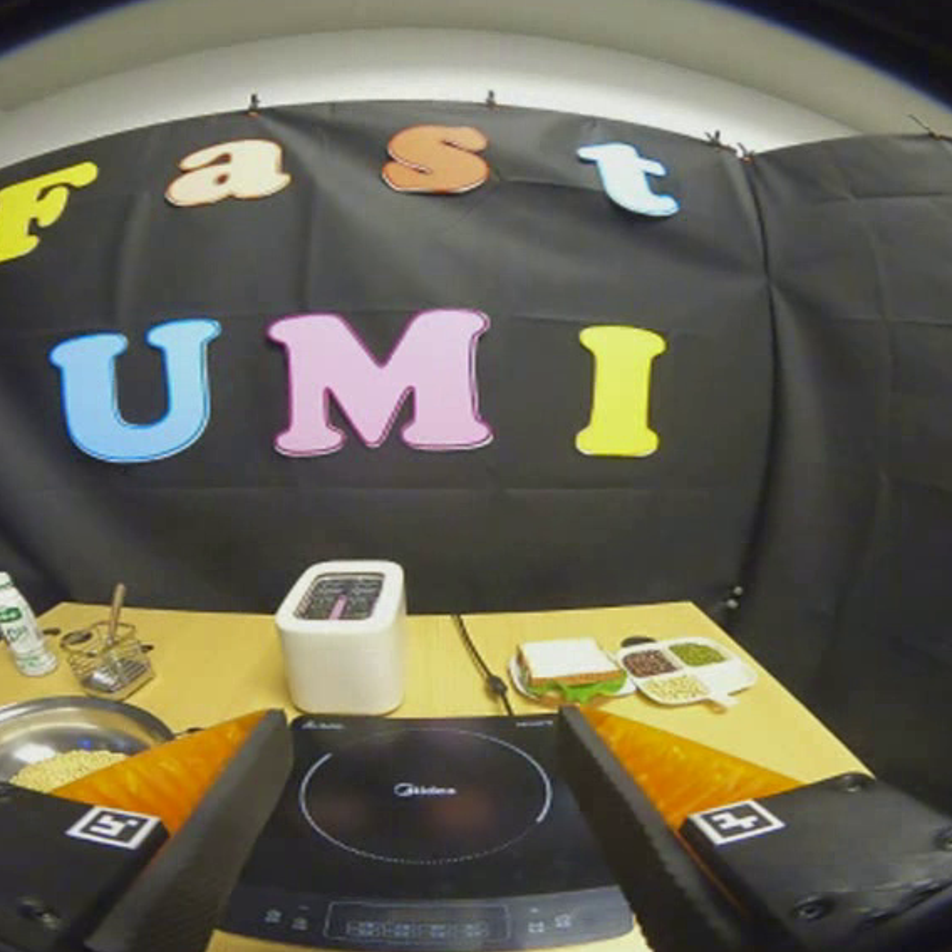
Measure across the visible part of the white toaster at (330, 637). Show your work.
Actual size ~ 12.2 cm
Opposite edges: (280, 637), (404, 637)
Size in the image = 404 - 280 = 124 px
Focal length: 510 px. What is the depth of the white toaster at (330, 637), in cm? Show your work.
Distance from the camera = focal length * actual size / size in the image = 510 * 12.2 / 124 = 50.2 cm
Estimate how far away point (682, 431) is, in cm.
74.9
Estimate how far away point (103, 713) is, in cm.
39.9
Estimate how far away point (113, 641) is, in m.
0.534
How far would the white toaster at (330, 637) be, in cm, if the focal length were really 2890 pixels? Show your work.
Distance from the camera = focal length * actual size / size in the image = 2890 * 12.2 / 124 = 284.3 cm
